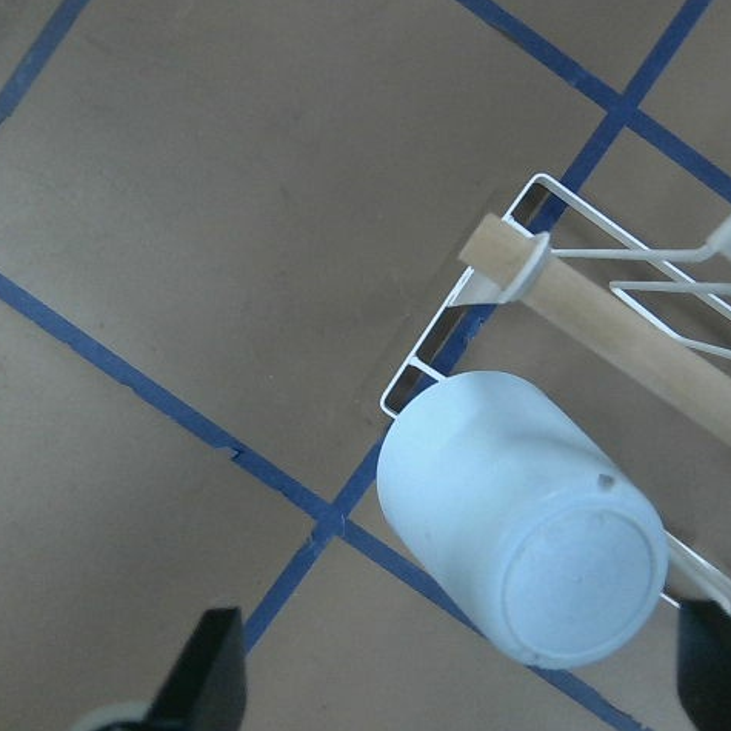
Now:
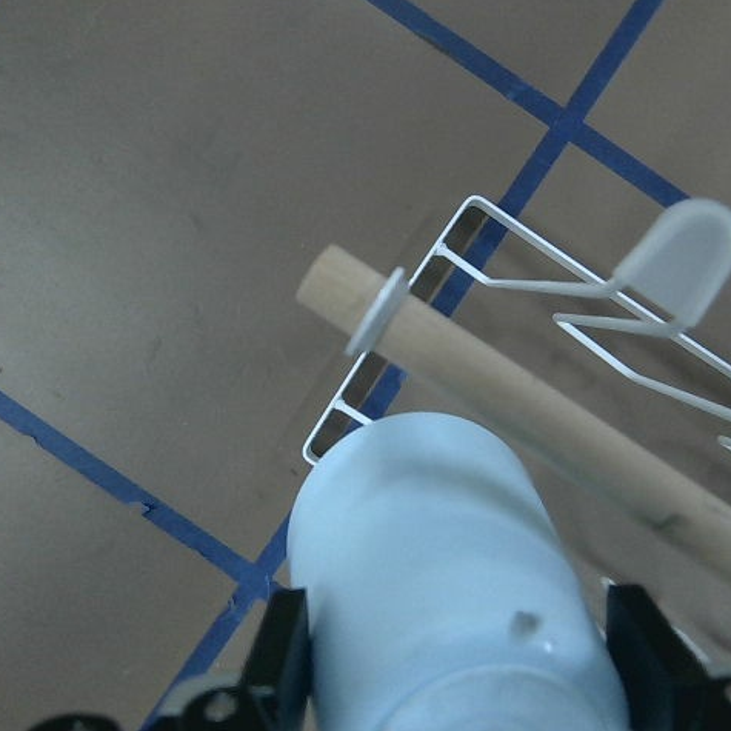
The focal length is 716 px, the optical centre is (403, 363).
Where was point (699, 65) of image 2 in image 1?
out of view
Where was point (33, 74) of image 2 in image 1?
[134, 52]
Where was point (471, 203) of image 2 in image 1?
[537, 180]
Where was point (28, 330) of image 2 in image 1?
[128, 289]
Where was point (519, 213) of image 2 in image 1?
[578, 190]
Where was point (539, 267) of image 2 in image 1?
[596, 239]
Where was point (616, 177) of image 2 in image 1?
[666, 159]
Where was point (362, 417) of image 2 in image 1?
[435, 373]
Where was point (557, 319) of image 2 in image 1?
[613, 286]
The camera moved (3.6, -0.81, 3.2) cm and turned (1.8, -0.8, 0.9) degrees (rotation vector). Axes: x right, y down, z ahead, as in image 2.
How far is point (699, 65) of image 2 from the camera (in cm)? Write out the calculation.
Match in image 1: out of view, so can't triangulate
Depth ≈ 30.6 cm
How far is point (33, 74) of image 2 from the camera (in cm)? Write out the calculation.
Match in image 1: (134, 52)
Lens distortion: small
Without the rotation = (134, 52) rotated by (-1.8, 0.8, -0.9) degrees = (144, 84)
Disparity in x = 144 − 33 = 111 px
Pixels from centre = 144 − 403 = -259 px
Depth = (focal length × move right − pixels from centre × move ahead) / disparity = (716 × 3.6 − (-259) × 3.2) / 111 = (2577.6 − (-828.8)) / 111 = 3406.4 / 111 = 30.7 cm
